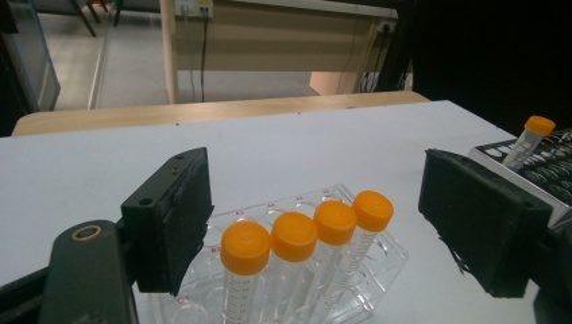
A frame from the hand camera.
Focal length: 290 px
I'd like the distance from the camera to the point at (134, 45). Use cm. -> Approximately 279.1 centimetres.
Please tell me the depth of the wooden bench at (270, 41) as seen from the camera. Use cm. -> Approximately 159.6 centimetres.
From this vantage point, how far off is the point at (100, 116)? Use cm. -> Approximately 44.0 centimetres.
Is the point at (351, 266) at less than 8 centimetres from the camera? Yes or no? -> No.
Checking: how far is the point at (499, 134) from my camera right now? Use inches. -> Approximately 22.0 inches.
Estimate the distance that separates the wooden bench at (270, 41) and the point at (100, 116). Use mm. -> Approximately 1313 millimetres.
